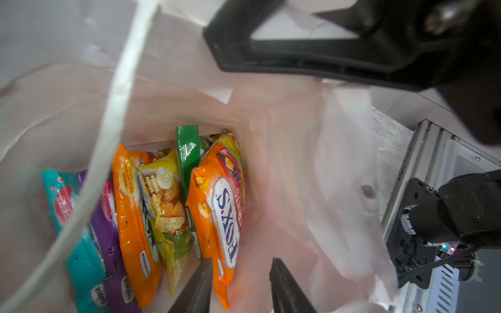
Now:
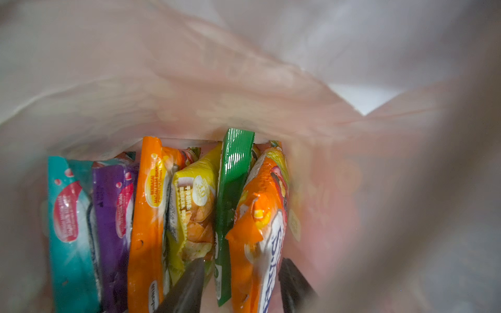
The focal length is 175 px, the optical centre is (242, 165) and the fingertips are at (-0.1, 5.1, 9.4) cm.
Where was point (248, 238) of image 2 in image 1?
[197, 199]
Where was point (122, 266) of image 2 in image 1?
[115, 242]
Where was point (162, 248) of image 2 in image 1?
[144, 226]
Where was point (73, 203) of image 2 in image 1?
[68, 201]
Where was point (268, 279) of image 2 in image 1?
[223, 227]
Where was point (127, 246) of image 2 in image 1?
[116, 227]
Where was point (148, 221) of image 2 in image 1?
[128, 206]
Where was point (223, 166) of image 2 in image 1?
[179, 156]
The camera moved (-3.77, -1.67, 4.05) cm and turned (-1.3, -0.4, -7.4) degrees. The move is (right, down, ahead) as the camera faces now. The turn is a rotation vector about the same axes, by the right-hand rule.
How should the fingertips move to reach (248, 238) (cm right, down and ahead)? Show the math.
Same point in image 1: (197, 199)
Lens distortion: small
Without the rotation = (197, 199) rotated by (1.3, 0.4, 7.4) degrees = (195, 189)
Shift in x = 195 - 248 = -53 px
Pixels from centre = 195 - 242 = -47 px
Depth = (focal length × move right - pixels from centre × move ahead) / shift = (175 × (-3.77) - (-47) × 4.05) / (-53) = (-659.75 - (-190.35)) / (-53) = -469.4 / (-53) = 8.9 cm
Right of the camera ≈ 0.3 cm
Down from the camera ≈ 3.5 cm
Offset = (right, down, depth) - fingertips = (0.3, 3.5, 8.9) - (-0.1, 5.1, 9.4) = (0.4, -1.6, -0.5) cm
Is that point where the fingertips would close? maybe
